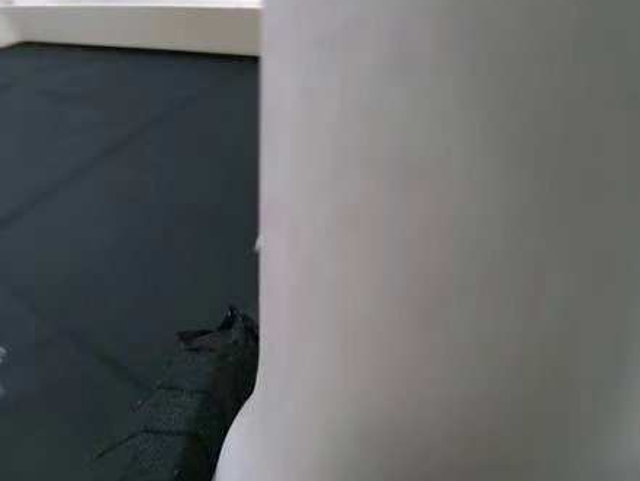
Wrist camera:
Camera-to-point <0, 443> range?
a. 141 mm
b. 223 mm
b. 223 mm
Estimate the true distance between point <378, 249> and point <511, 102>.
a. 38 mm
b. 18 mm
b. 18 mm
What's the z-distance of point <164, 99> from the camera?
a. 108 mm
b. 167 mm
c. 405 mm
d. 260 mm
c. 405 mm
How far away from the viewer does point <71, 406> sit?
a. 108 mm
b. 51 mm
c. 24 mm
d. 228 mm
d. 228 mm
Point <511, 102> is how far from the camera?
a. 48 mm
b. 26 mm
a. 48 mm
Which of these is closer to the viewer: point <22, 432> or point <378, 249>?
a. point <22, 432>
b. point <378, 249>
b. point <378, 249>
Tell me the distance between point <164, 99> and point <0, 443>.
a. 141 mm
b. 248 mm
b. 248 mm
